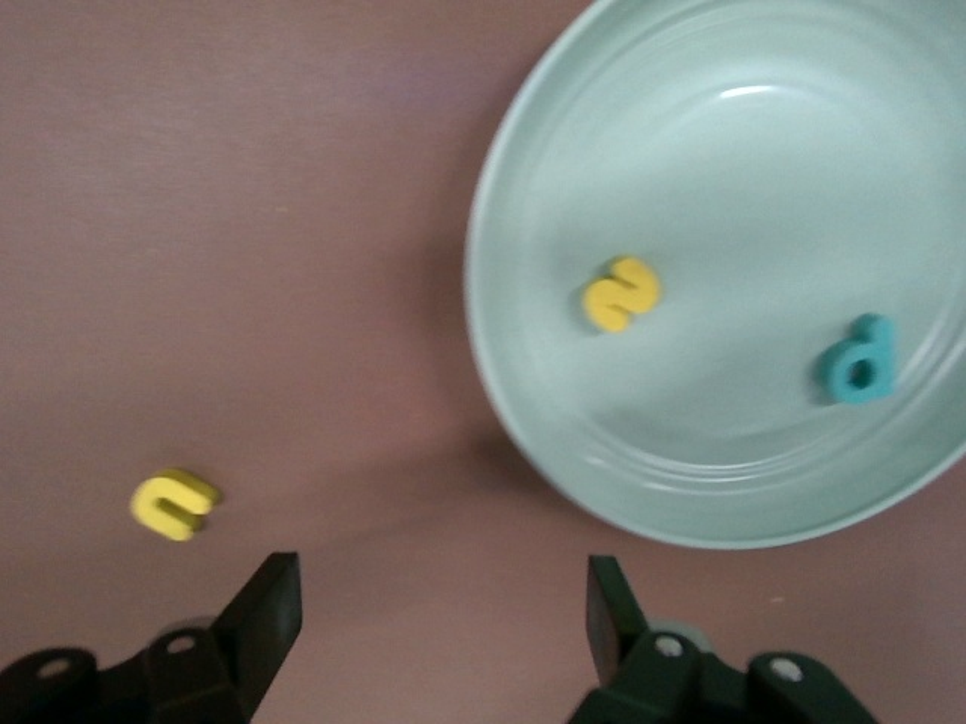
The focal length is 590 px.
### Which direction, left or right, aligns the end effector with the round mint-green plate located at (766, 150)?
Right.

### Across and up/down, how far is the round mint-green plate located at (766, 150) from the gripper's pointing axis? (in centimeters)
Right by 10.5 centimeters and up by 12.7 centimeters.

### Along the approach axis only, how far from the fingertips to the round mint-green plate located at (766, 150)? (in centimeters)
4.4 centimeters.

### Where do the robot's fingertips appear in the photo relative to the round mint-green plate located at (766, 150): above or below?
Below.

